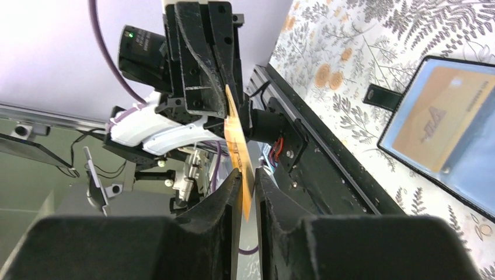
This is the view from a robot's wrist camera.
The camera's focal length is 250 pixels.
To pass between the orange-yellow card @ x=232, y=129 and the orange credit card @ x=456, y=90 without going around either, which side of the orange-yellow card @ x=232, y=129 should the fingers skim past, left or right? Right
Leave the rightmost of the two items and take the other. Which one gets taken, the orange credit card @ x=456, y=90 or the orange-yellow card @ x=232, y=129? The orange-yellow card
